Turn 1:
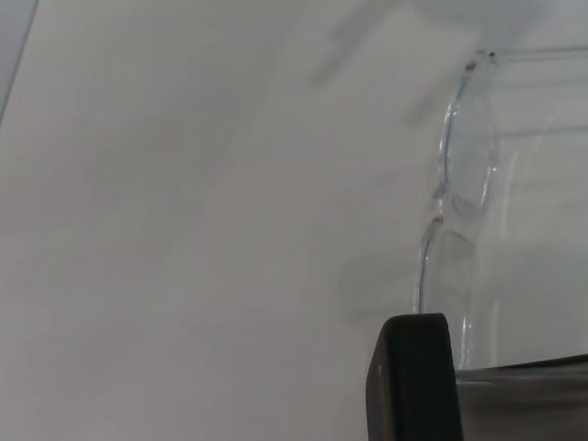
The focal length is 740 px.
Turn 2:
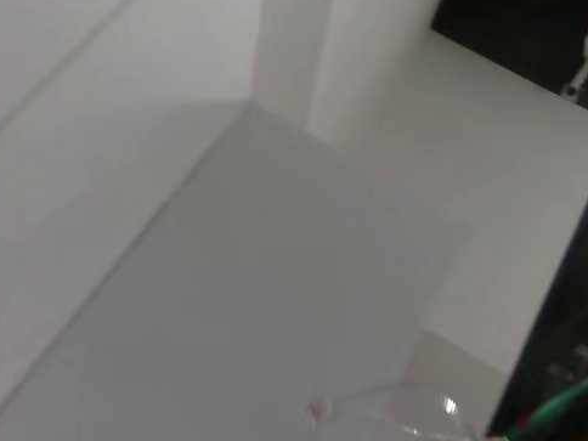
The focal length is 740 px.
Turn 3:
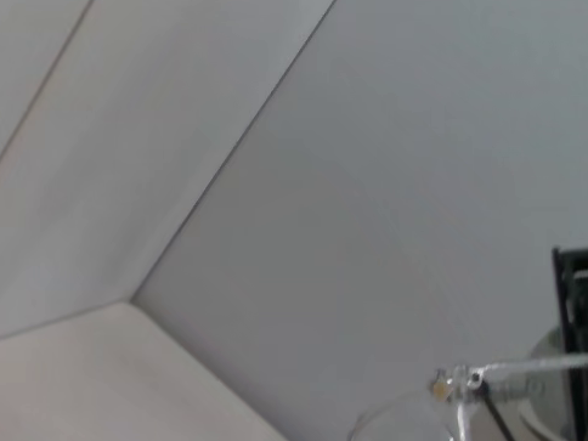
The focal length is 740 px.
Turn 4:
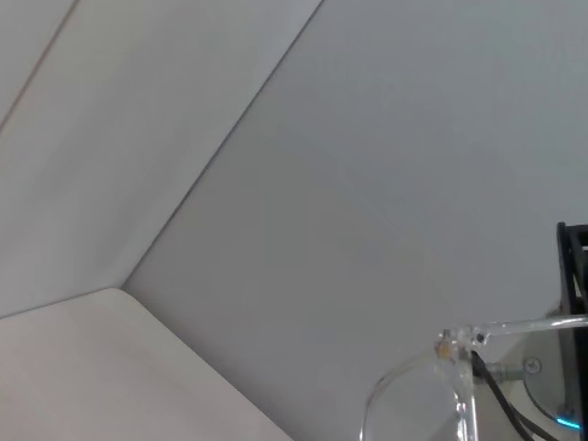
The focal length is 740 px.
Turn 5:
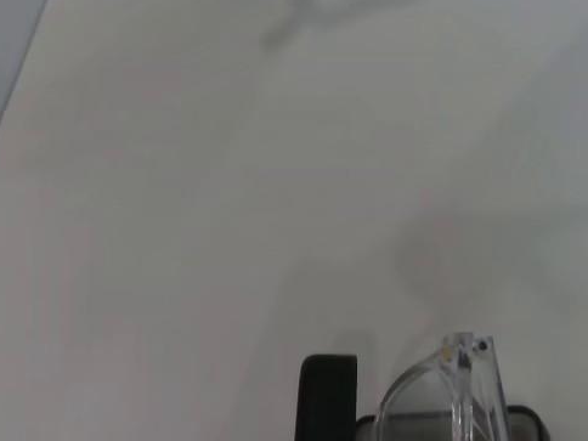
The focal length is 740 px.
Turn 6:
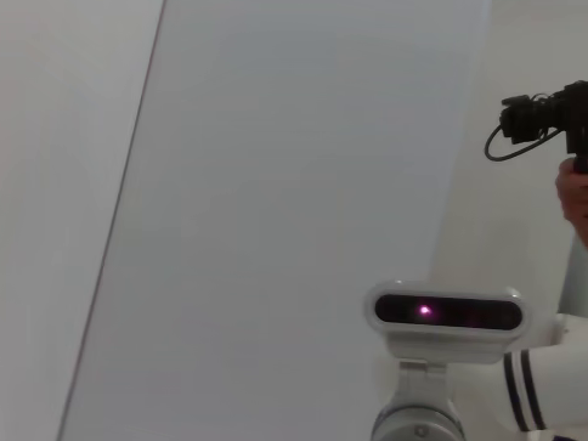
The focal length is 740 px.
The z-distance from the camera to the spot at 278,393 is 82.0 cm.
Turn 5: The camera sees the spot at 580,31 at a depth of 32.1 cm.
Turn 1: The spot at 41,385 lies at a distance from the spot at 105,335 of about 4.3 cm.
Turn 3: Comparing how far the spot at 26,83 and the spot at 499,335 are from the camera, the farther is the spot at 499,335.
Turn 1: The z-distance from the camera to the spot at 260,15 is 45.1 cm.
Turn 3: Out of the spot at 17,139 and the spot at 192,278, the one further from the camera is the spot at 192,278.
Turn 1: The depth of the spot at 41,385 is 37.7 cm.
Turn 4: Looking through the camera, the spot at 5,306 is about 62.4 cm away.
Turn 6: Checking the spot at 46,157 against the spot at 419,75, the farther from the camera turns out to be the spot at 419,75.
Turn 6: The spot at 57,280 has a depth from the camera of 75.5 cm.
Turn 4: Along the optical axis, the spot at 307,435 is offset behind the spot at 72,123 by 29.0 cm.
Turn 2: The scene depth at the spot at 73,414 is 82.2 cm.
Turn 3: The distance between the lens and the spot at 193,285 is 81.8 cm.
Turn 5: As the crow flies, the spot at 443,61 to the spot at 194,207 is 13.7 cm.
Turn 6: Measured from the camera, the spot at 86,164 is 77.2 cm away.
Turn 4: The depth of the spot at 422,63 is 74.6 cm.
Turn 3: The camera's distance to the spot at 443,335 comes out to 76.1 cm.
